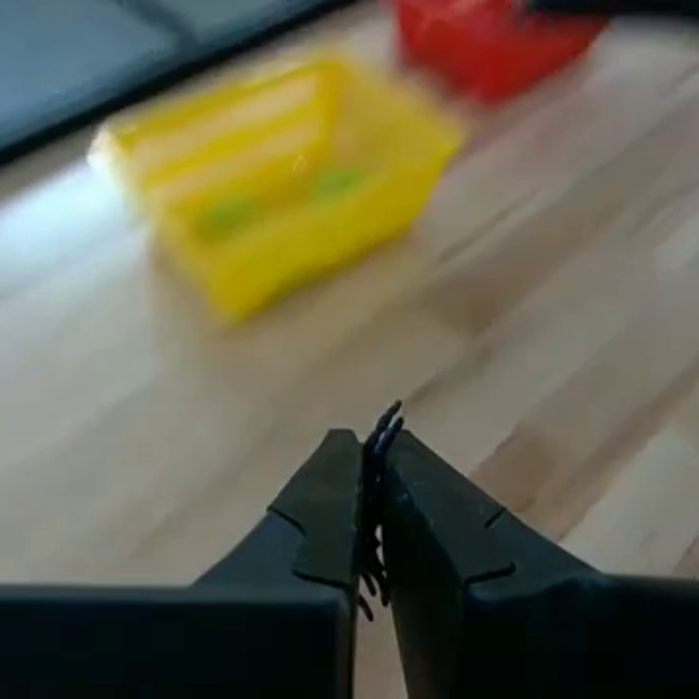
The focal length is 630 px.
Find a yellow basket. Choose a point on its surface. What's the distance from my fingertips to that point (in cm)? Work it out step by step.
Where the fingertips would meet: pixel (371, 464), depth ~ 11.0 cm
Yellow basket: pixel (280, 166), depth ~ 37.2 cm
Forward = object depth - fingertip depth = 37.2 - 11.0 = 26.2 cm
Right of the fingertips ~ -2.9 cm
Down from the fingertips ~ -13.1 cm
Straight-line distance = sqrt(forward**2 + right**2 + down**2) = sqrt(26.2**2 + (-2.9)**2 + (-13.1)**2) = 29.4 cm
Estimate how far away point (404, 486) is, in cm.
8.2
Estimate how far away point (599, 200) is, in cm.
36.5
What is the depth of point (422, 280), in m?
0.329
